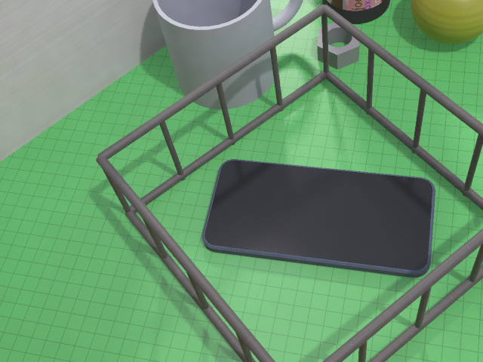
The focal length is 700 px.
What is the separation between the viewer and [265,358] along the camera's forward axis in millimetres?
353

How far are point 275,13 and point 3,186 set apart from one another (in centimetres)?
26.2

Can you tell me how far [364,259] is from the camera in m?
0.45

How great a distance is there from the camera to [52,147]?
54.0 cm

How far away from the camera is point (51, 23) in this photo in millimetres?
490

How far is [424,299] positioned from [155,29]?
0.31m

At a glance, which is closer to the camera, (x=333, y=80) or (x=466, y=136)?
(x=466, y=136)

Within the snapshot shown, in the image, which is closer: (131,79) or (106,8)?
(106,8)

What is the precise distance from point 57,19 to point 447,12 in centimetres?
27.9

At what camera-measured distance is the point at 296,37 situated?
1.868 ft

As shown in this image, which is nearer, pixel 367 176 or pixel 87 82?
pixel 367 176

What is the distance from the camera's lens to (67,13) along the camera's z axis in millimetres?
494

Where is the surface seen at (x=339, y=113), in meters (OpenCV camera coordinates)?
(0.074, -0.051, 0.523)

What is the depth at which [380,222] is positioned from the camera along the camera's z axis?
0.46 metres

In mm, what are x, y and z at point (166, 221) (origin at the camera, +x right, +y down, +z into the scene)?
(-53, 29, 492)

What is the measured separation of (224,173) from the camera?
1.632 ft

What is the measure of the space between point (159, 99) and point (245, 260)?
16.0cm
